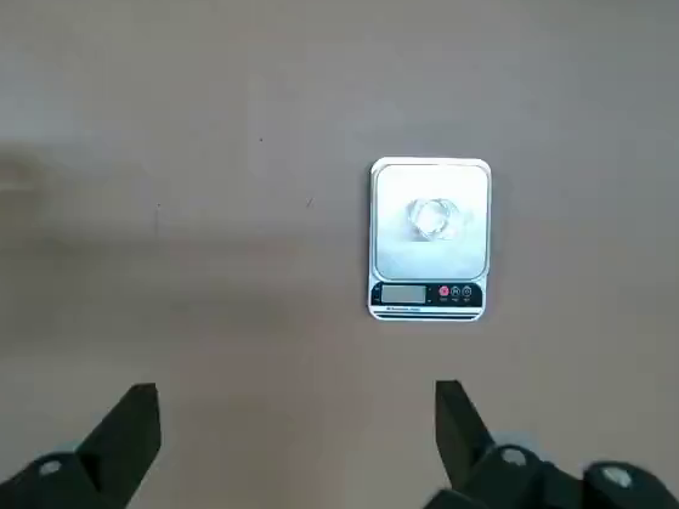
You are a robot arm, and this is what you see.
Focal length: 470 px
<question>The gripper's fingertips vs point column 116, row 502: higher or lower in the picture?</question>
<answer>Higher</answer>
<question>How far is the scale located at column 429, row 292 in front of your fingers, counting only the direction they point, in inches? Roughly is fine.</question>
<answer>Approx. 17 in</answer>
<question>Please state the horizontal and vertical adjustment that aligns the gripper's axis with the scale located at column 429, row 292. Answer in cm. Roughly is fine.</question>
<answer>Right by 13 cm / down by 8 cm</answer>
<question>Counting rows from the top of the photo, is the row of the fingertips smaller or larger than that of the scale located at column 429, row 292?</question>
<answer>Larger</answer>
